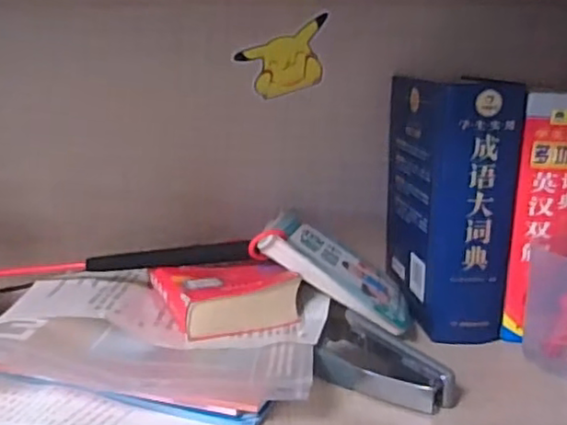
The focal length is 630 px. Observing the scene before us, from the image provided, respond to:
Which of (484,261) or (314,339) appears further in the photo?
(484,261)

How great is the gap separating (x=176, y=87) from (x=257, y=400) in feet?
1.107

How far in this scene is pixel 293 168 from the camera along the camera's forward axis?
64.8 cm

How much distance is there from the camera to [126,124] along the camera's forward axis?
632mm

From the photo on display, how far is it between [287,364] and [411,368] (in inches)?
3.62

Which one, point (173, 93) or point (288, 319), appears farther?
point (173, 93)

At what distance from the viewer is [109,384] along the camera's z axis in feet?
1.332

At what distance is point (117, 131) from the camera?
24.96 inches

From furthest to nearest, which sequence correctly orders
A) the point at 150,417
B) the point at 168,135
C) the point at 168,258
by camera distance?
the point at 168,135 → the point at 168,258 → the point at 150,417

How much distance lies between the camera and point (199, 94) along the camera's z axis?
626mm

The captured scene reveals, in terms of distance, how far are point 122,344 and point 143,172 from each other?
233mm

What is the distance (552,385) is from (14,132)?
54.0cm

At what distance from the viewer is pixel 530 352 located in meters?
0.505

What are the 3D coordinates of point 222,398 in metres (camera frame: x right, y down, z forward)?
(-0.040, 0.123, 0.416)

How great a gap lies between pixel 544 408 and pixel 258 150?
1.150 ft

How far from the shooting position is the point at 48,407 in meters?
0.432

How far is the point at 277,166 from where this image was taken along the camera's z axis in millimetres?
647

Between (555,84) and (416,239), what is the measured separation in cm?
20.6

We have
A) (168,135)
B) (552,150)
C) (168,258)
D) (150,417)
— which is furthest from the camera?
(168,135)

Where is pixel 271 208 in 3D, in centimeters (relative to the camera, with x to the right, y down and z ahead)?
(-1.2, -0.4, 65.3)

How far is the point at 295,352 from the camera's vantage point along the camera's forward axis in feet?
1.478

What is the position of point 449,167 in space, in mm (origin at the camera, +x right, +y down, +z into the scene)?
(133, -36, 509)

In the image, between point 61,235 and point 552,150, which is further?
point 61,235
